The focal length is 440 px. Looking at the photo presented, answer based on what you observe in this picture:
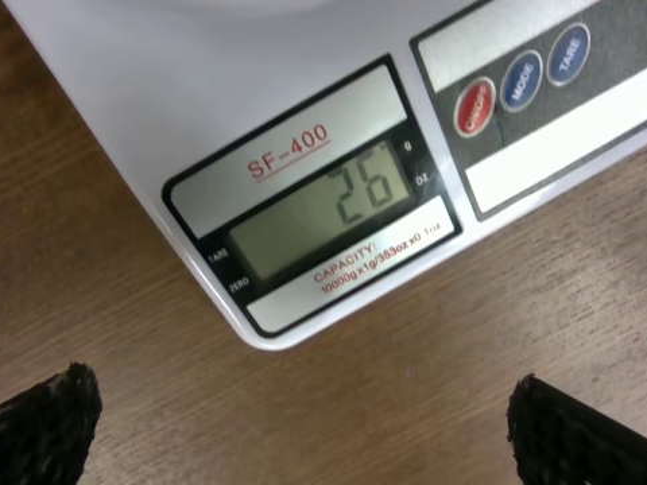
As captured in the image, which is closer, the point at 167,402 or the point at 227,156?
the point at 227,156

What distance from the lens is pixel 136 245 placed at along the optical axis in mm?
135

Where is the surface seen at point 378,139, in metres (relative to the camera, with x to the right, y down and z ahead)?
(0.014, -0.027, 0.117)

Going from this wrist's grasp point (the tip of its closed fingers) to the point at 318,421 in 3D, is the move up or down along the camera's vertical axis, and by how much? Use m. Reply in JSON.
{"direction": "down", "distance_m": 0.032}

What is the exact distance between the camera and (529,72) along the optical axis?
0.390 ft

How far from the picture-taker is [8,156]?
12.4 centimetres

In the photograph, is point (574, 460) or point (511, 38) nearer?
point (574, 460)

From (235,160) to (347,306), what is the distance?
0.054 metres

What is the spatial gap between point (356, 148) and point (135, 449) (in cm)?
12.9

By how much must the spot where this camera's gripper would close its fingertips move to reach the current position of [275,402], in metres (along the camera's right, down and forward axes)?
(-0.014, 0.023, 0.060)

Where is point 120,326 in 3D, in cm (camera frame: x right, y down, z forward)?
(-6.6, 2.8, 14.1)

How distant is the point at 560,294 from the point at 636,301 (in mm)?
32

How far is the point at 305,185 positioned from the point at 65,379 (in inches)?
2.78

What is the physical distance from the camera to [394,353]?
157 millimetres

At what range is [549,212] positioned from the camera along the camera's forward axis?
0.497 ft

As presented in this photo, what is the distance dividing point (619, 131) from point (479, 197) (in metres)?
0.046

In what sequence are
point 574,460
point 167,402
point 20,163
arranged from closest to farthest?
1. point 574,460
2. point 20,163
3. point 167,402

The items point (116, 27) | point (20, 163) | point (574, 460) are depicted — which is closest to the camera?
point (574, 460)

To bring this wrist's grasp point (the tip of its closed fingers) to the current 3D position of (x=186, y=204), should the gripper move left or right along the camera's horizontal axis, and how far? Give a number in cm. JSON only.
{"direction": "left", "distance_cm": 3.2}

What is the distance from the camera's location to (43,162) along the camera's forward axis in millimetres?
125

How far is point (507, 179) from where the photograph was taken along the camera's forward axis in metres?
0.129

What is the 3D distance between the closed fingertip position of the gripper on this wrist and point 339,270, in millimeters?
43

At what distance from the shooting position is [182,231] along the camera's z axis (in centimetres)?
11.5

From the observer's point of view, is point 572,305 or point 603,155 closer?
point 603,155

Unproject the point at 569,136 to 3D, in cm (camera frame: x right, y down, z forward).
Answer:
(7.1, -3.1, 12.8)

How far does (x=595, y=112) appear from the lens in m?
0.127

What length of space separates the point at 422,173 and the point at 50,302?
12.1 cm
